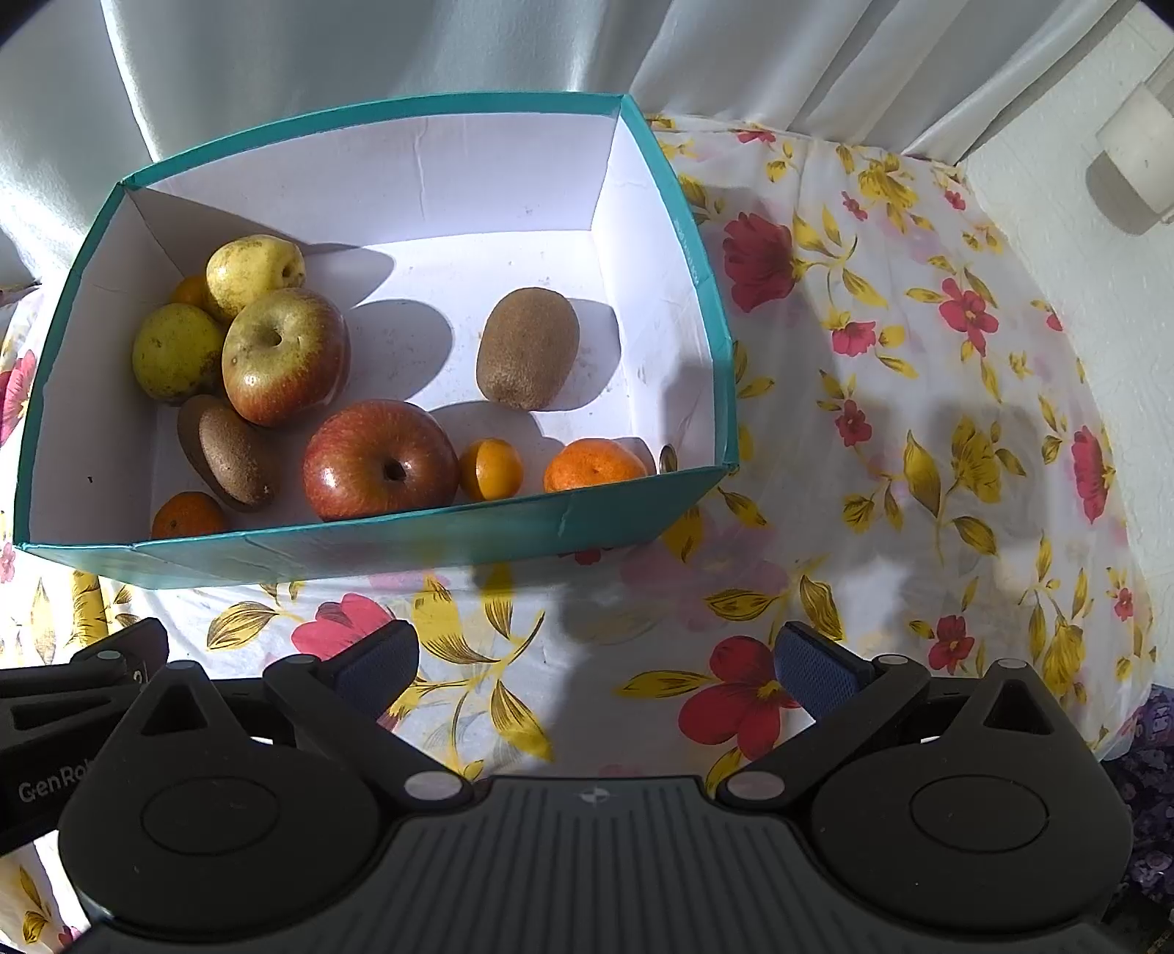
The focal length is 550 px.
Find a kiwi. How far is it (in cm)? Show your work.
Location: (527, 349)
Edges: (483, 333), (573, 361)
Span in pixels = √((573 - 483)² + (361 - 333)²) = 94 px
Actual span ≈ 4.7 cm
Depth = focal length × actual span / span in pixels = 550 × 4.7 / 94 = 27.5 cm
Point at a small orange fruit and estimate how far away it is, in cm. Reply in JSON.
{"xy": [189, 514], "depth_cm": 21.1}
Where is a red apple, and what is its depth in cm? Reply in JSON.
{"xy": [376, 459], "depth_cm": 21.1}
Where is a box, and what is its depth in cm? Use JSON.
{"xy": [430, 207], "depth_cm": 27.9}
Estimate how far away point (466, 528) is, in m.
0.18
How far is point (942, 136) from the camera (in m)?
0.39
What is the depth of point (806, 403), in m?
0.31
